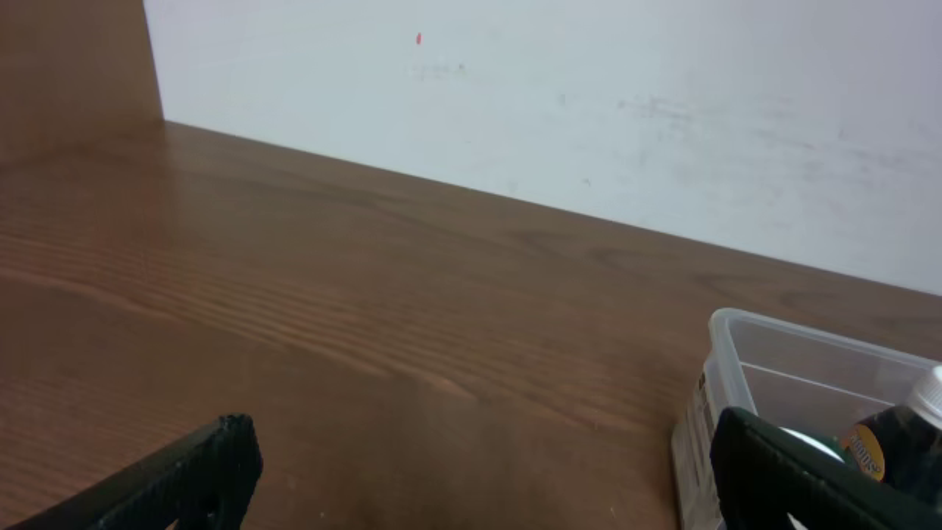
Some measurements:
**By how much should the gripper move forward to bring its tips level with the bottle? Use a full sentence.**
The fingertips would draw even with the bottle after a forward move of 10.4cm.

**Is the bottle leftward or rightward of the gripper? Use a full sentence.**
Aligning the TCP with the bottle requires a shift to the right.

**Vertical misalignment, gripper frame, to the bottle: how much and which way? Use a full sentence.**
Viewed through the wrist-mounted camera, the bottle is displaced vertically from the gripper's boresight by 11.2cm down.

